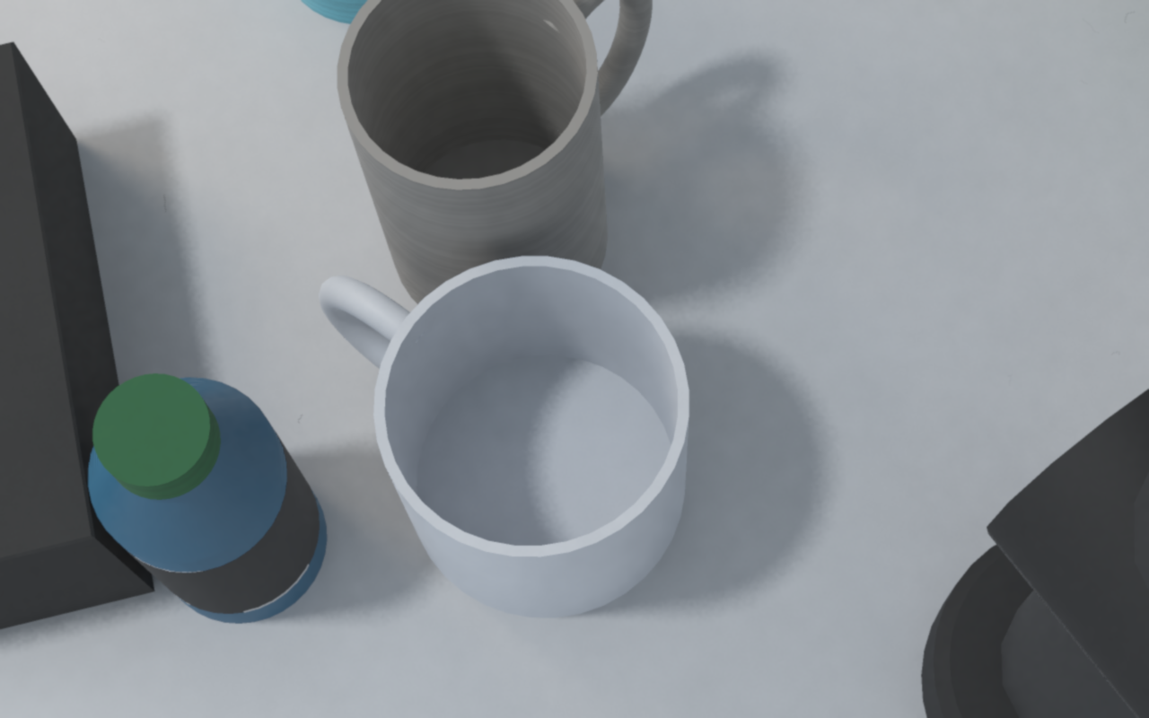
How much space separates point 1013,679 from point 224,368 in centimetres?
26.3

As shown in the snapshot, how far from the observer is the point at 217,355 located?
2.055 feet

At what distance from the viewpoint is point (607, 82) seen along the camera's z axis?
2.018ft

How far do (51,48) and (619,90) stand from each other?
0.200 m

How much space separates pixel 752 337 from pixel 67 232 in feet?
0.709

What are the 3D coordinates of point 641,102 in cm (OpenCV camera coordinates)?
(2.2, -8.5, 65.0)

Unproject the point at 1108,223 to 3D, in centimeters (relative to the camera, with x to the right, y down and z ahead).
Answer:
(17.2, -4.4, 62.9)

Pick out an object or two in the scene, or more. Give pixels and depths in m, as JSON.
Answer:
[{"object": "mug", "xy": [528, 427], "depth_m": 0.610}]

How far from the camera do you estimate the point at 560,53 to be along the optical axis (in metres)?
0.565

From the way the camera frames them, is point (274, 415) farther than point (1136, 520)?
Yes

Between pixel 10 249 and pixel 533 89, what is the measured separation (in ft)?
0.537

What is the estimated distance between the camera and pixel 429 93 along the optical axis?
0.600 metres

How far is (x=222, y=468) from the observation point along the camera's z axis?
20.05 inches

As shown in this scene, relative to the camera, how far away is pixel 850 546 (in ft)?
1.961

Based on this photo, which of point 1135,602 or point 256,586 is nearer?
point 1135,602

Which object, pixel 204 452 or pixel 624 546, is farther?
pixel 624 546

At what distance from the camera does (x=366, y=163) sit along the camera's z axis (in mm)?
534

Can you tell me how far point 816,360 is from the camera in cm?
61.8
